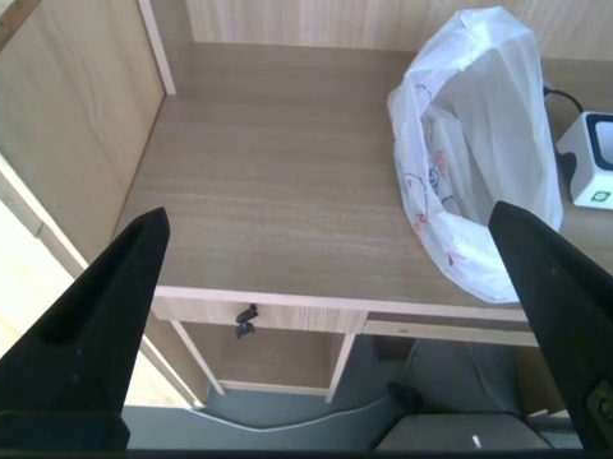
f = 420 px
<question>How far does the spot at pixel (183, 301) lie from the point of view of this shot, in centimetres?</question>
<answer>53.3cm</answer>
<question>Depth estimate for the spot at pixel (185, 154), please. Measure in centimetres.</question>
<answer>59.2cm</answer>
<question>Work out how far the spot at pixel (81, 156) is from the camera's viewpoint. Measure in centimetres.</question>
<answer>43.3cm</answer>
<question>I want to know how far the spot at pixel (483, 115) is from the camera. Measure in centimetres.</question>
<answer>59.3cm</answer>
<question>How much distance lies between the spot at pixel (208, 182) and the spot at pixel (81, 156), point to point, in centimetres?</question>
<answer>16.7cm</answer>
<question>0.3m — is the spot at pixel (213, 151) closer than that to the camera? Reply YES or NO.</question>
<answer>NO</answer>
